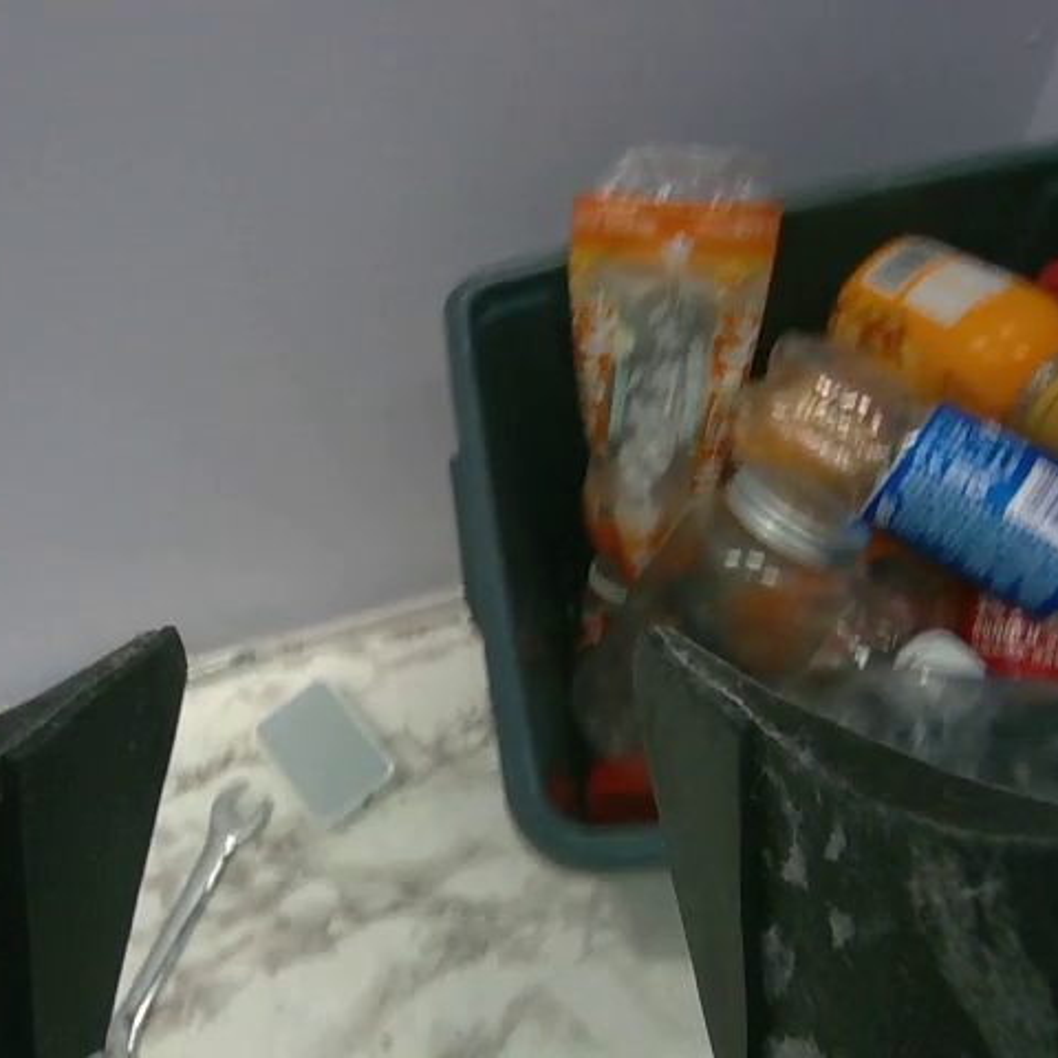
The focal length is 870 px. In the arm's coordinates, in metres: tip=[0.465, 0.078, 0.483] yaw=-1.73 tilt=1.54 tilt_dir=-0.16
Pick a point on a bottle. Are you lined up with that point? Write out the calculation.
Bottle: at (1032, 527)
Spot straight below the gripper: (596, 1045)
Gap right in the image ≈ 0.195 m
Gap up in the image ≈ 0.117 m
Image right, in the arm's axes = (cos(yaw), sin(yaw)) = (cos(-1.73), sin(-1.73)) = (-0.159, -0.987)
Image up, in the arm's axes = (-sin(yaw), cos(yaw)) = (0.987, -0.159)
Move = gap right × image right + gap up × image up = 0.195 × (-0.159, -0.987) + 0.117 × (0.987, -0.159) = (0.084, -0.211) m
Target = tip + move = (0.465, 0.078) + (0.084, -0.211) = (0.549, -0.133) m
Length of the move = √(0.084² + (-0.211)²) = 0.227 m
Lined up (within 0.02 m)? 0.227 ≥ 0.02, so no
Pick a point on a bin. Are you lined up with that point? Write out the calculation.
Bin: at (1028, 208)
Spot straight below the gripper: (596, 1045)
Gap right in the image ≈ 0.250 m
Gap up in the image ≈ 0.274 m
Image right, in the arm's axes = (cos(yaw), sin(yaw)) = (cos(-1.73), sin(-1.73)) = (-0.159, -0.987)
Image up, in the arm's axes = (-sin(yaw), cos(yaw)) = (0.987, -0.159)
Move = gap right × image right + gap up × image up = 0.250 × (-0.159, -0.987) + 0.274 × (0.987, -0.159) = (0.231, -0.290) m
Target = tip + move = (0.465, 0.078) + (0.231, -0.290) = (0.696, -0.212) m
Length of the move = √(0.231² + (-0.290)²) = 0.371 m
Lined up (within 0.02 m)? 0.371 ≥ 0.02, so no
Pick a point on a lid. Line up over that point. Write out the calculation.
Lid: at (776, 512)
Spot straight below the gripper: (596, 1045)
Gap right in the image ≈ 0.101 m
Gap up in the image ≈ 0.119 m
Image right, in the arm's axes = (cos(yaw), sin(yaw)) = (cos(-1.73), sin(-1.73)) = (-0.159, -0.987)
Image up, in the arm's axes = (-sin(yaw), cos(yaw)) = (0.987, -0.159)
Move = gap right × image right + gap up × image up = 0.101 × (-0.159, -0.987) + 0.119 × (0.987, -0.159) = (0.101, -0.119) m
Target = tip + move = (0.465, 0.078) + (0.101, -0.119) = (0.566, -0.041) m
Length of the move = √(0.101² + (-0.119)²) = 0.156 m
Lined up to begin with (within 0.02 m)? 0.156 ≥ 0.02, so no
